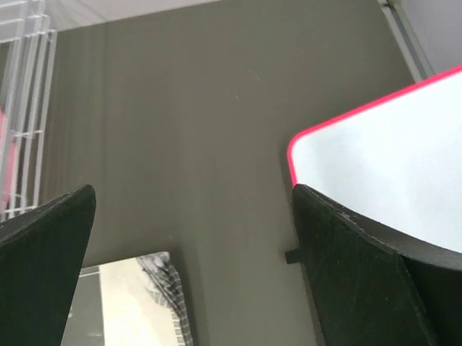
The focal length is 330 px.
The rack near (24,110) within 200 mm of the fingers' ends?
nope

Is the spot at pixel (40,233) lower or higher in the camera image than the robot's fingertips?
lower

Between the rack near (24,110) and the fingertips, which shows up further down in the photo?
the fingertips

